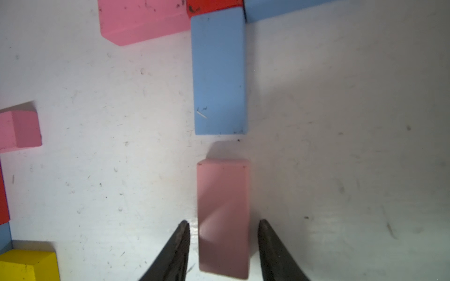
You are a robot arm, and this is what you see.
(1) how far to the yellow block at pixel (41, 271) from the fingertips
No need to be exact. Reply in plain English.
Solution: My estimate: 17 cm.
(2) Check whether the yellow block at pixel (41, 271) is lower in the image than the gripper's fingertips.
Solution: Yes.
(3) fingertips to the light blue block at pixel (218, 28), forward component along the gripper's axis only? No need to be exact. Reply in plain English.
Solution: 4 cm in the pointing direction.
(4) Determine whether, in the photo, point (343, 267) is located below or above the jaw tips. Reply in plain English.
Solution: Point (343, 267) appears below the jaw tips in the photo.
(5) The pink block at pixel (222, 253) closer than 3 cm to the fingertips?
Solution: yes
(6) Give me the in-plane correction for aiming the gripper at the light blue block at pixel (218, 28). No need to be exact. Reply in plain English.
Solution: Shift 0 cm left and 10 cm up.
